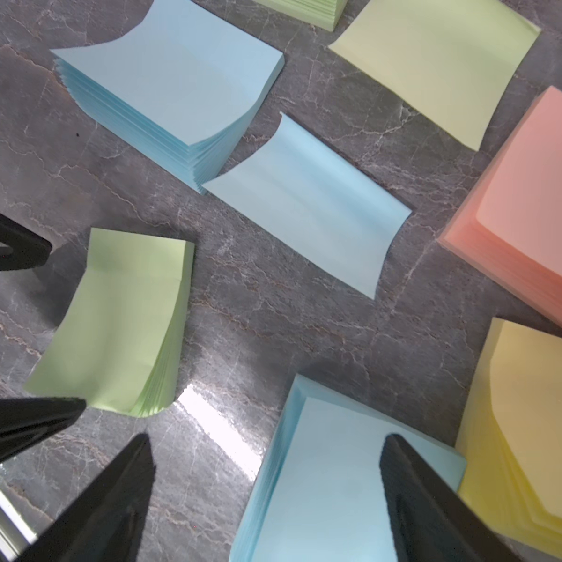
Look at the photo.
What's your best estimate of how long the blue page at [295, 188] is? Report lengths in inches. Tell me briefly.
Estimated 3.1 in.

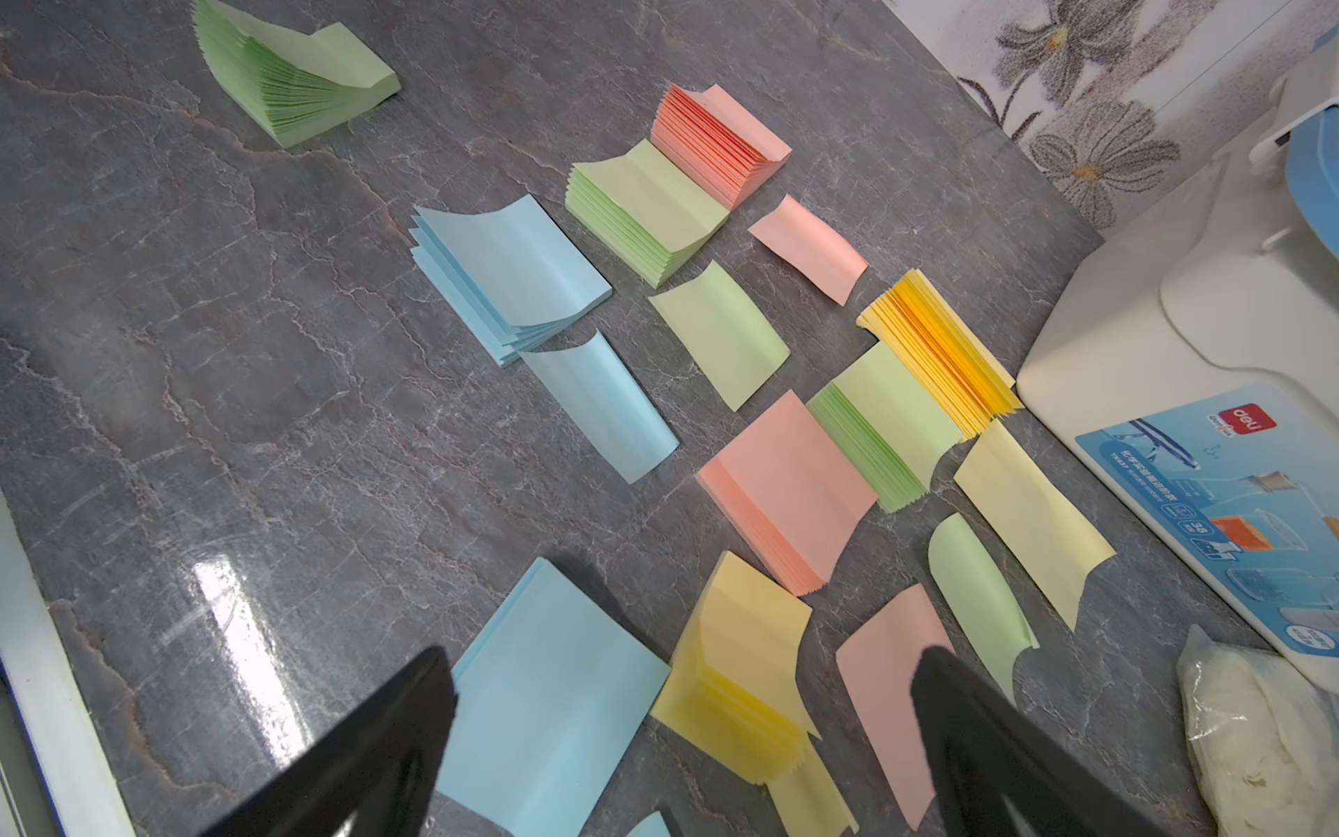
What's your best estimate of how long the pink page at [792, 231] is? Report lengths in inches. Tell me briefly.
Estimated 3.1 in.

